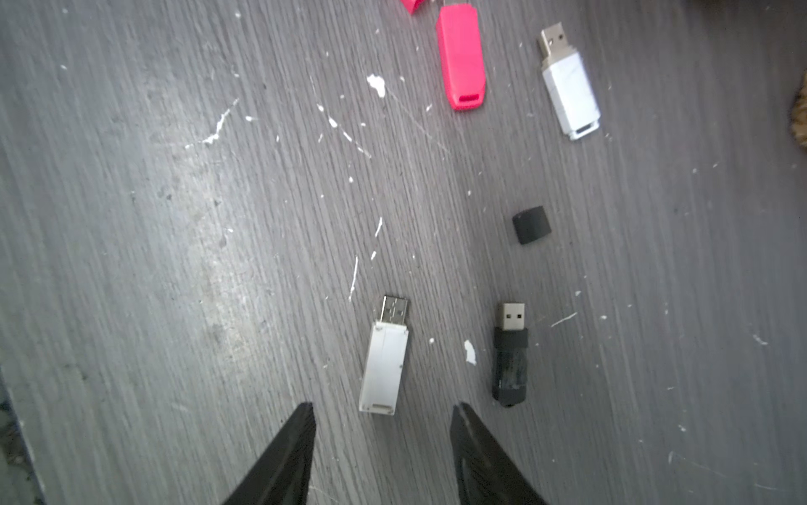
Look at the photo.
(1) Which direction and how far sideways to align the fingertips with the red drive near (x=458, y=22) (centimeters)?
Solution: 3.2 cm to the right
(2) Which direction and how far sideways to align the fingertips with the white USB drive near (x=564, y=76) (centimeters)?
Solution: 8.9 cm to the right
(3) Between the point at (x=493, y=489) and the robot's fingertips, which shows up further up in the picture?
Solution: the robot's fingertips
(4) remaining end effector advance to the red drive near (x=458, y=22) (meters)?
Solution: 0.105 m
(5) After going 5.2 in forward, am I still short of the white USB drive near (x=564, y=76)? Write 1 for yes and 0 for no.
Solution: 0
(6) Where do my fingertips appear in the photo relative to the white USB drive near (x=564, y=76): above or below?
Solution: below
